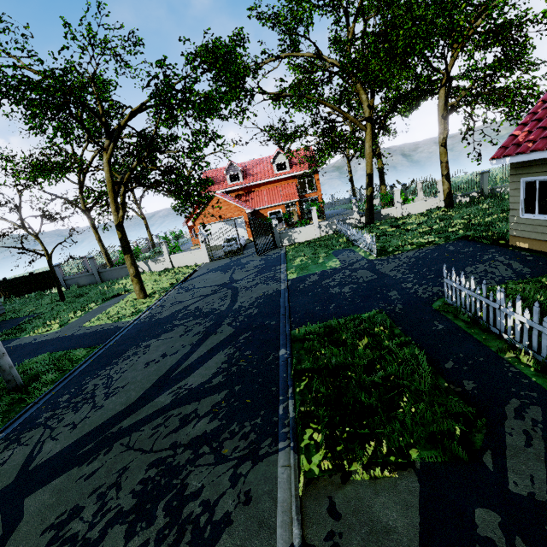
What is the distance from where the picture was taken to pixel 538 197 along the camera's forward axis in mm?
9219

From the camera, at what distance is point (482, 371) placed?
494cm

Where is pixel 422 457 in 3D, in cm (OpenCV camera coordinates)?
(204, 252, 374)

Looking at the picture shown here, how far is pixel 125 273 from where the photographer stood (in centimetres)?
2389

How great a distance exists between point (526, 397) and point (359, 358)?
272 centimetres

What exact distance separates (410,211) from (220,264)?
51.5 feet

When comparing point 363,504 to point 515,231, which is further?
point 515,231

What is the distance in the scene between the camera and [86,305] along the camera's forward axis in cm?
1661

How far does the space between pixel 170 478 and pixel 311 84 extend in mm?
23503

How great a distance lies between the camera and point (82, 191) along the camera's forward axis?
27547 mm

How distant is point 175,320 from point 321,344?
6.75 metres

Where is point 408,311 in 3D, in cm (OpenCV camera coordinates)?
(376, 106, 759)

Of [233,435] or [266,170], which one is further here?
[266,170]

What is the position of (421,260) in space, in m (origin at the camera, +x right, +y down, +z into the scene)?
(6.09, -0.54, 11.23)

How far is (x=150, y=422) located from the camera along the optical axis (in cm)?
571

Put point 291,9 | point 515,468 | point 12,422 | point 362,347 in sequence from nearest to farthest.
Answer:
point 515,468 < point 362,347 < point 12,422 < point 291,9

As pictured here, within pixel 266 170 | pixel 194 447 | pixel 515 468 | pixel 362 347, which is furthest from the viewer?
pixel 266 170

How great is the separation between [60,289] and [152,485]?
1929 centimetres

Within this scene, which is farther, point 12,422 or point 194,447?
point 12,422

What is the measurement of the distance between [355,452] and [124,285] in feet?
66.0

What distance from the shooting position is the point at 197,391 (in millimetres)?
6410

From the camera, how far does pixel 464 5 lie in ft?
33.6

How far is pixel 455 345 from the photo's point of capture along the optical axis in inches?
227
